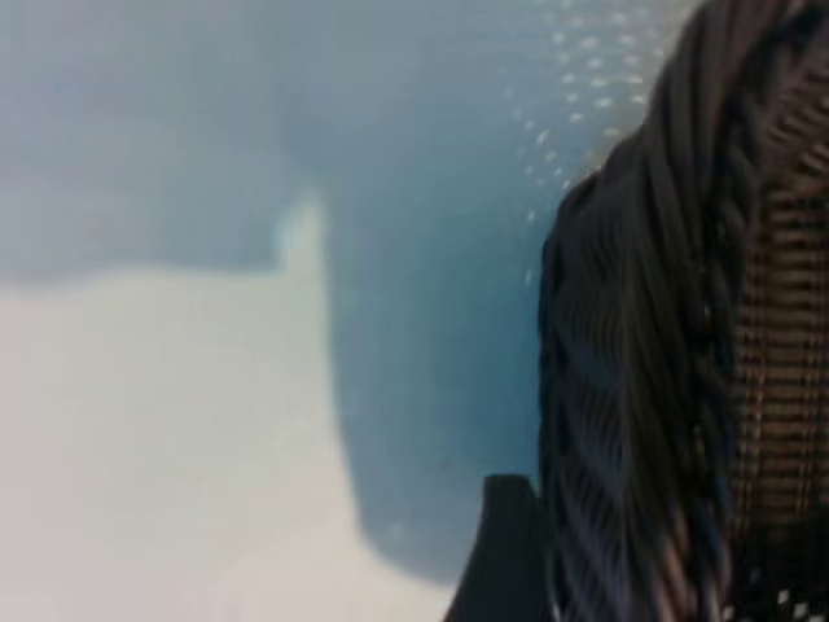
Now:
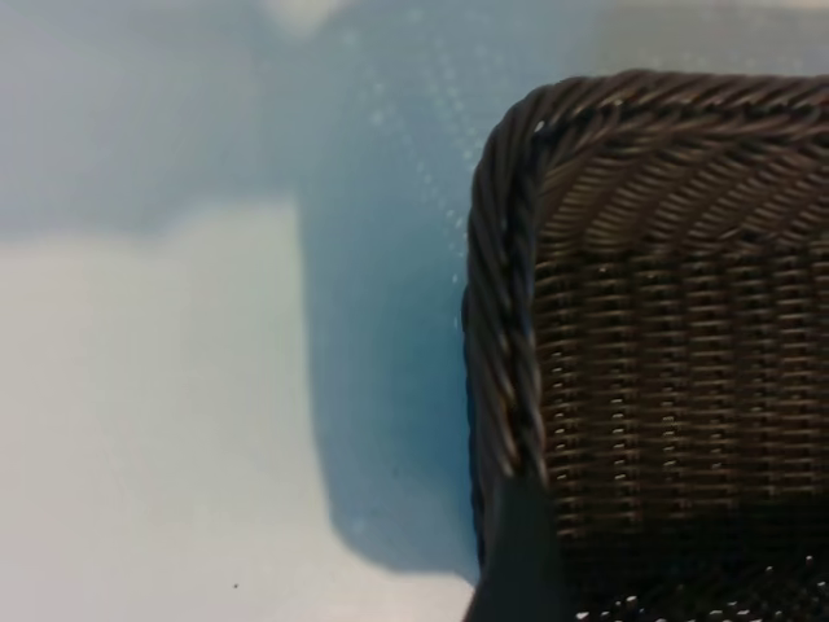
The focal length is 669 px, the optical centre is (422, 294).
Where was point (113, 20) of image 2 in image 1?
out of view
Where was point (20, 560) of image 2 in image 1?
out of view
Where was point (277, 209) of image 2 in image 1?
[300, 210]
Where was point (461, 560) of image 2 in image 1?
out of view
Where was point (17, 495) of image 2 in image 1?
out of view
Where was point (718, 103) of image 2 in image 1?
out of view
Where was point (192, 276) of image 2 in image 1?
[141, 336]
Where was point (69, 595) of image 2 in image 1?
out of view
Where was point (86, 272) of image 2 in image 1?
out of view
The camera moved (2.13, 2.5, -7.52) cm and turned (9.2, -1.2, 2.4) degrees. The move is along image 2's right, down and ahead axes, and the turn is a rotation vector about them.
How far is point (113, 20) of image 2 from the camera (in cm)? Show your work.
In image 1: out of view, so can't triangulate
Depth ≈ 15.2 cm
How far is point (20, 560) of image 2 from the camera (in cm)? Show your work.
In image 1: out of view, so can't triangulate
Depth ≈ 15.3 cm
